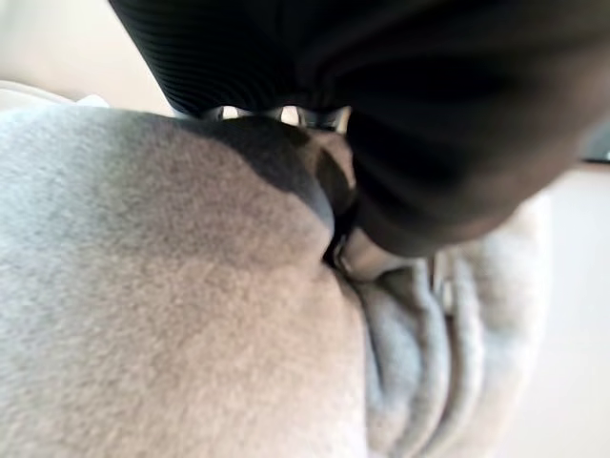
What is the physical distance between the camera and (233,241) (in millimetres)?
84

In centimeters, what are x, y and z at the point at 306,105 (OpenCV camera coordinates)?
(-0.1, -4.0, 8.5)

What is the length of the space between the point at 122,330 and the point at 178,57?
0.213 feet

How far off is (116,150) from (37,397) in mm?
62

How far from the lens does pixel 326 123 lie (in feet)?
0.34

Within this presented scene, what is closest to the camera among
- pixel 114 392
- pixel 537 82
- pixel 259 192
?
pixel 537 82

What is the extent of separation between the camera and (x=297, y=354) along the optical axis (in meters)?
0.08

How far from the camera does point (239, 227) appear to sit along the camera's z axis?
86 millimetres

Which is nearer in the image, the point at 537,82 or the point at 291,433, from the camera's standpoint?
the point at 537,82

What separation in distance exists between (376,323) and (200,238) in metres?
0.06

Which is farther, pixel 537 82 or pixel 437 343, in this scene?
pixel 437 343

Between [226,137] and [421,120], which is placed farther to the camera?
[226,137]

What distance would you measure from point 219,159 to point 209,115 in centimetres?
1.9

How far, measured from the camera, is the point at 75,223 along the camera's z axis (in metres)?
0.08

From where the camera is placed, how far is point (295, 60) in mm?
62

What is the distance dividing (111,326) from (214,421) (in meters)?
0.03

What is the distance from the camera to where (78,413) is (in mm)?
61

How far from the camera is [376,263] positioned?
9.1 cm

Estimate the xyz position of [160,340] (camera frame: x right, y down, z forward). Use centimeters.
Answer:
(-3.6, 2.2, 7.1)

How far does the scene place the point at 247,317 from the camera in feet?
0.26

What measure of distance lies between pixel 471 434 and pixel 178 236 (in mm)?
103

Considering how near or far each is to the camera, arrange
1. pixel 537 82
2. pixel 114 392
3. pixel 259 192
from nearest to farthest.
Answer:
1. pixel 537 82
2. pixel 114 392
3. pixel 259 192

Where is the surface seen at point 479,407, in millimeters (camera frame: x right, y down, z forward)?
(50, 48, 89)
